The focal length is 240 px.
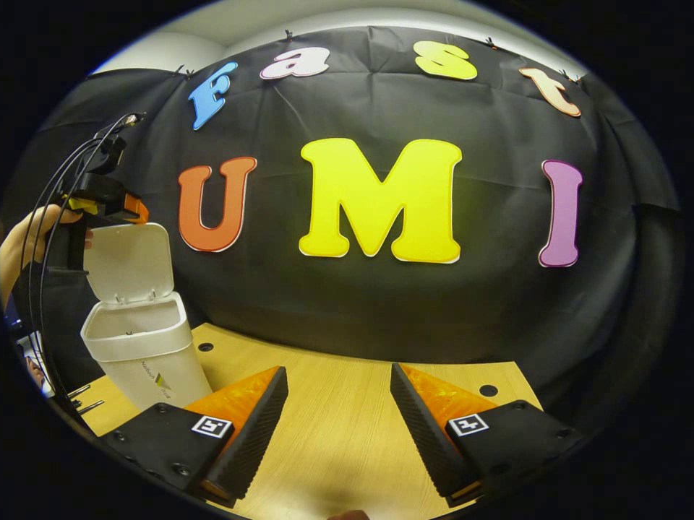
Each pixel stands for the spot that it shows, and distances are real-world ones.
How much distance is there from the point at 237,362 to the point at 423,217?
68.4 cm

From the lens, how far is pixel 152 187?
72.9 cm

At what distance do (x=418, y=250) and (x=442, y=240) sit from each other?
0.201 ft

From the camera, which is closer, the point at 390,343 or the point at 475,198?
the point at 475,198

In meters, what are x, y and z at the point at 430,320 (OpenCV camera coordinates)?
(0.218, 0.176, 0.553)

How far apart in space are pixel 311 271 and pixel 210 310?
0.464m

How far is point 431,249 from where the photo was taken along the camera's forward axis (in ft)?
1.666

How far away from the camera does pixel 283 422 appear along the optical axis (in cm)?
35.6

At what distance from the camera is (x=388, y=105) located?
481 mm

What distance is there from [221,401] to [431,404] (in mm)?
106

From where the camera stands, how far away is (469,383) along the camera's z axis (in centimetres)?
47.9

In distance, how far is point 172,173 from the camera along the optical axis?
0.687 meters

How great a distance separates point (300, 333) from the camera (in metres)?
0.654

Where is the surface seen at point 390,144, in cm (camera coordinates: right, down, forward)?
(10.9, -32.4, 49.5)

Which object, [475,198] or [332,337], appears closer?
[475,198]

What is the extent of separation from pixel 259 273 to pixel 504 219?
673mm

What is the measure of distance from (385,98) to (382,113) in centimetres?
6.9

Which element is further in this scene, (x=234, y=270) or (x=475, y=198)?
(x=234, y=270)

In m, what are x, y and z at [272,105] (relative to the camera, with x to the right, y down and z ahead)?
(-0.233, -0.571, 0.561)

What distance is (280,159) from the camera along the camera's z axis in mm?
566

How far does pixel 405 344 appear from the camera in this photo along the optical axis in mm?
590
